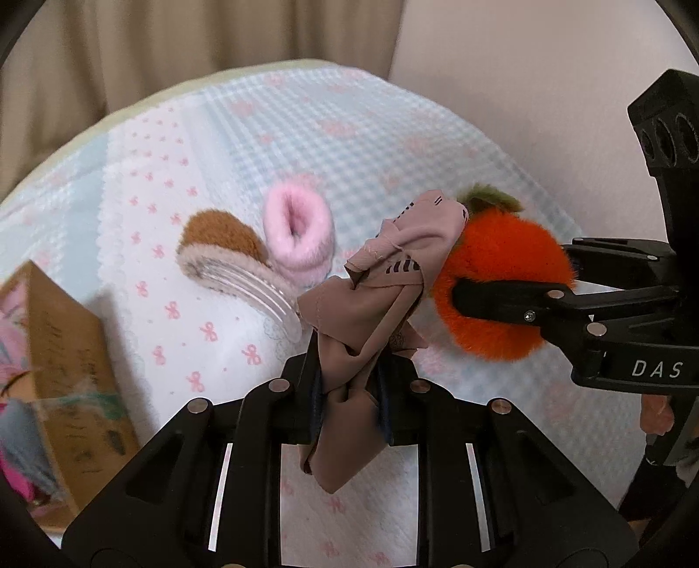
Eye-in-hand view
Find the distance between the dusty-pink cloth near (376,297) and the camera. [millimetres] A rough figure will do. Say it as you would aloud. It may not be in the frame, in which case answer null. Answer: ninety-nine millimetres
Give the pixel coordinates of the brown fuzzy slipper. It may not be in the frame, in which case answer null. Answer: (223,254)
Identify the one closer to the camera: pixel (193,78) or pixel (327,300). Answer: pixel (327,300)
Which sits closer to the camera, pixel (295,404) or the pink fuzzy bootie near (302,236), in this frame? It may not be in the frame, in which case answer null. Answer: pixel (295,404)
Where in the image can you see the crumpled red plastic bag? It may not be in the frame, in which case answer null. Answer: null
